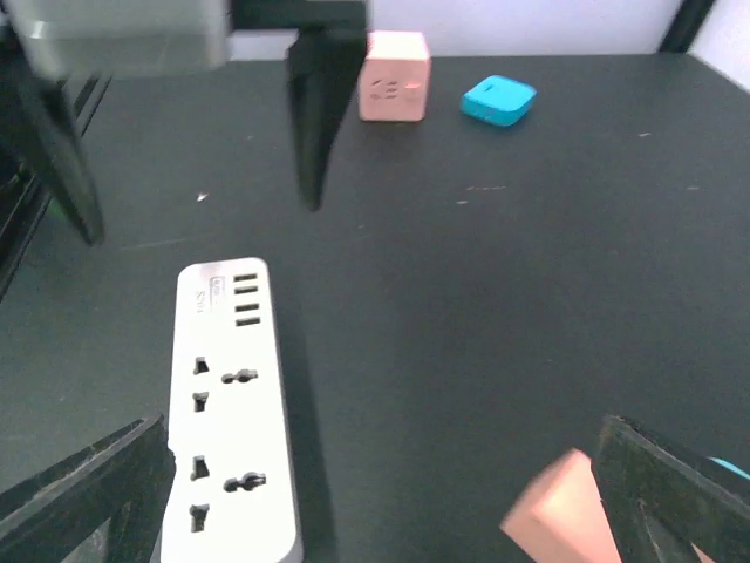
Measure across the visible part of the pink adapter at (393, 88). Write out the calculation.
Real size ≈ 8.2 cm
Edge pixels: (392, 121), (396, 32)
Apparent size = √((396 − 392)² + (121 − 32)²) = 89 px
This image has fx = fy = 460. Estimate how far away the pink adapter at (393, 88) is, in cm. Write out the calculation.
Depth = focal length × real size / apparent size = 460 × 8.2 / 89 = 42.4 cm
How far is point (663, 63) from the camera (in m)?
0.56
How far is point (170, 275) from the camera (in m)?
0.29
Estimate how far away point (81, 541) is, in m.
0.07
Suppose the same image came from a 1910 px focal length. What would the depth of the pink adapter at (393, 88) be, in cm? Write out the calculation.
Depth = focal length × real size / apparent size = 1910 × 8.2 / 89 = 176.0 cm
